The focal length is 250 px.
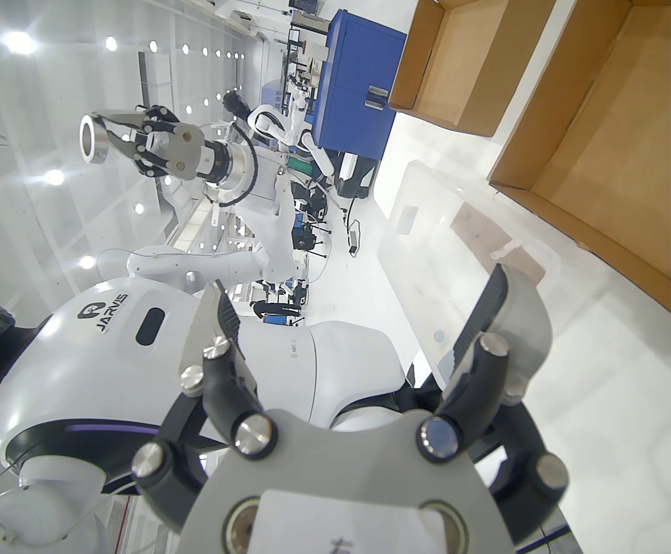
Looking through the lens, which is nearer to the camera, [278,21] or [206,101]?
[278,21]

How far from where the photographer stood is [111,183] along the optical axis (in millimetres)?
3517

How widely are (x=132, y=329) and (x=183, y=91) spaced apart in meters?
6.348

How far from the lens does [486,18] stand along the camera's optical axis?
1.312ft

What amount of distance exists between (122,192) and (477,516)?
210.98 inches

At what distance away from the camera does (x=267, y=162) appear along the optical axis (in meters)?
0.446

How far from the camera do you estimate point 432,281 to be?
1.570ft

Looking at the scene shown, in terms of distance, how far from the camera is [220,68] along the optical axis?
18.229 ft

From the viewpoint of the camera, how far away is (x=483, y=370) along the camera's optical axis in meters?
0.071

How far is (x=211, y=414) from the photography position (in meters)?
0.066

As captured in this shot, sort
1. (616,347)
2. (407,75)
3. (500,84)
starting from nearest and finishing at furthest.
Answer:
1. (616,347)
2. (500,84)
3. (407,75)

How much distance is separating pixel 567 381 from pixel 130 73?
566.6 cm

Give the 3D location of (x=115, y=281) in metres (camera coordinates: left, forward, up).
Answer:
(0.387, 0.385, -0.028)

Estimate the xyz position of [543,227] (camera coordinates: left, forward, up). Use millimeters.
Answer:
(-232, 296, 44)

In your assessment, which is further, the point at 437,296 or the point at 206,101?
the point at 206,101

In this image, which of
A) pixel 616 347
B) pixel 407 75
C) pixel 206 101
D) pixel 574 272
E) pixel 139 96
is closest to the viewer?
pixel 616 347

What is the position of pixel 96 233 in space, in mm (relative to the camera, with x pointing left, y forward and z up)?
(3755, 3394, 461)

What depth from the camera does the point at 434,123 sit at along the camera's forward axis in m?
0.405

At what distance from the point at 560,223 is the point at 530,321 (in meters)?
0.204

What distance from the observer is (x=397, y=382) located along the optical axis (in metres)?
0.512

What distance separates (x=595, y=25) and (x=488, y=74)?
4.76 inches

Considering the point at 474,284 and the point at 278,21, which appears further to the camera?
the point at 278,21

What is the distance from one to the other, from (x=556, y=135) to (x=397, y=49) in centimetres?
136.5
